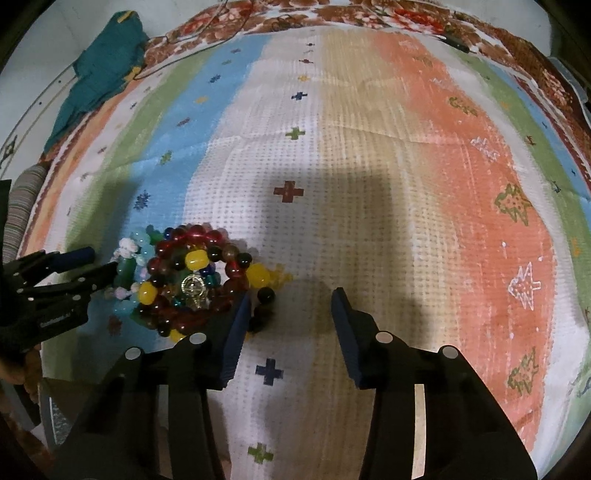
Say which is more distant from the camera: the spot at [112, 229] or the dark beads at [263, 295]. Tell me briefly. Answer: The spot at [112, 229].
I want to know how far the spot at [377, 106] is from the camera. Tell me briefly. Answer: The camera is 18.0 centimeters from the spot at [377, 106].
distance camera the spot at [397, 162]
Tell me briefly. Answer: The depth is 15.0 centimeters.
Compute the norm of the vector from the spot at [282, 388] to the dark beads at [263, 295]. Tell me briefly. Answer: About 5.4 centimeters.
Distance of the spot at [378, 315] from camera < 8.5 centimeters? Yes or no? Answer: no
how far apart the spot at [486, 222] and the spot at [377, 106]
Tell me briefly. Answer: roughly 14.3 centimeters
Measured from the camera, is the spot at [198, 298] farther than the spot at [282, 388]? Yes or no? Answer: yes
